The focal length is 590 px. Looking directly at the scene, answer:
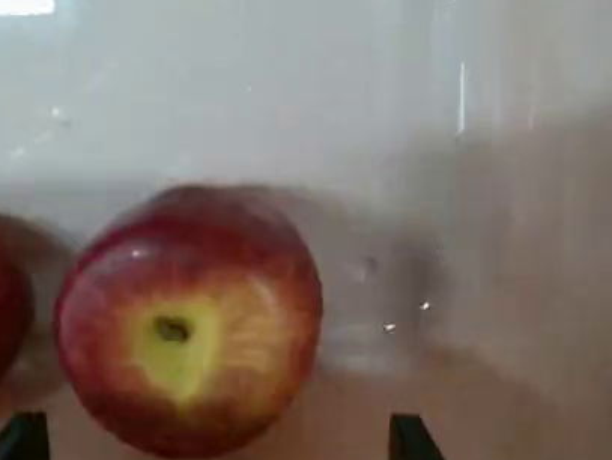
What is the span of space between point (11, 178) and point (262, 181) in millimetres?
88

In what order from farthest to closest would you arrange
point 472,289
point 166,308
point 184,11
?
point 472,289
point 184,11
point 166,308

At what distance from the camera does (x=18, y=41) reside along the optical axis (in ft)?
0.61

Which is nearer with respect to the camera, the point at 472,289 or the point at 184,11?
the point at 184,11

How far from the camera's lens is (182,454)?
0.15m

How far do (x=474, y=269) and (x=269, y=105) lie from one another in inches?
3.53

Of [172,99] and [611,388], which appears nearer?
[172,99]

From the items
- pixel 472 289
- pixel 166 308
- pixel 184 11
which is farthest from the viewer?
pixel 472 289

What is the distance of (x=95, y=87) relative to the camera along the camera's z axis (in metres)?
0.19

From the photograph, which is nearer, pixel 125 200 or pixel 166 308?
pixel 166 308

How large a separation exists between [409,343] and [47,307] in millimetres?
132

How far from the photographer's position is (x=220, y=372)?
14.0 centimetres

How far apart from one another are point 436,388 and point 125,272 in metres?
0.13

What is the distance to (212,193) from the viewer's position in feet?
0.60

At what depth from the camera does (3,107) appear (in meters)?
0.19

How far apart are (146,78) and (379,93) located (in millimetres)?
77

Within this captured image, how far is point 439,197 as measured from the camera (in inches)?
7.91

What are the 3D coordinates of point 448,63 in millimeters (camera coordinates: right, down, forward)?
(45, -53, 190)

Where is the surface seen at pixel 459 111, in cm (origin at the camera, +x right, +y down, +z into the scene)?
(4.9, -3.8, 19.4)

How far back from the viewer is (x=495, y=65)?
0.626ft

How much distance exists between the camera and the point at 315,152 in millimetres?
196

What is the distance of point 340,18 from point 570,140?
8.4cm

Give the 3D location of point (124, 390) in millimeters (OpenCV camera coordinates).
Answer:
(-45, 40, 142)
